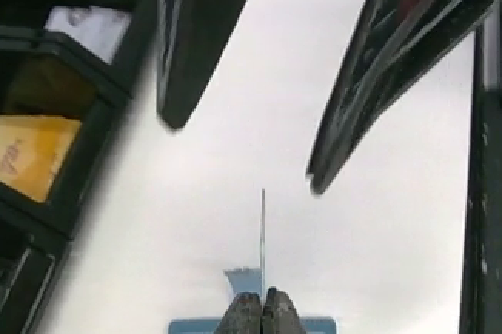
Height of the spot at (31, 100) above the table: 1 in
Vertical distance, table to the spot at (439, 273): 0 in
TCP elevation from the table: 8 in
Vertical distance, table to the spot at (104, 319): 0 in
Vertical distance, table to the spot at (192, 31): 10 in
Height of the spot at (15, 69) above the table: 2 in
